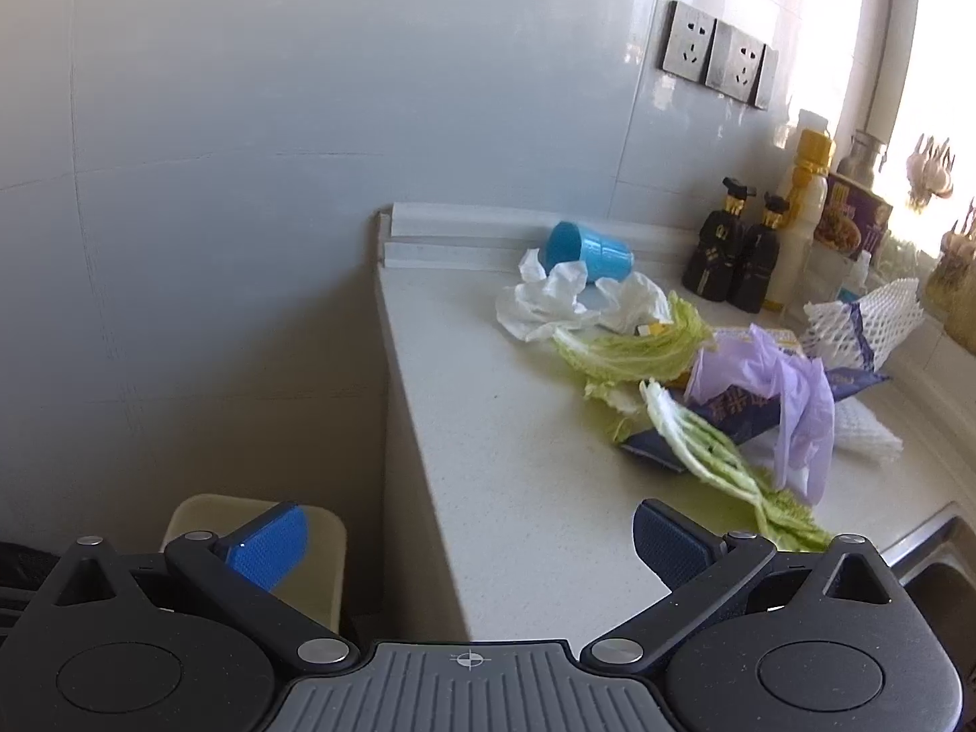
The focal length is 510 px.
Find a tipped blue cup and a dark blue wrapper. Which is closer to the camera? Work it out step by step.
Tipped blue cup: pixel (582, 249), depth ≈ 46.0 cm
Dark blue wrapper: pixel (739, 419), depth ≈ 29.7 cm
Comparison: 29.7 < 46.0
Closer to the camera: dark blue wrapper
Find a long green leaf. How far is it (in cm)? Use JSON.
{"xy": [719, 459], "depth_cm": 27.3}
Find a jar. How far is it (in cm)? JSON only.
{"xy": [862, 160], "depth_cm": 47.4}
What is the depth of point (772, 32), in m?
0.406
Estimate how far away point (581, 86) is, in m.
0.427
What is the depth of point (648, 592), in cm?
22.4
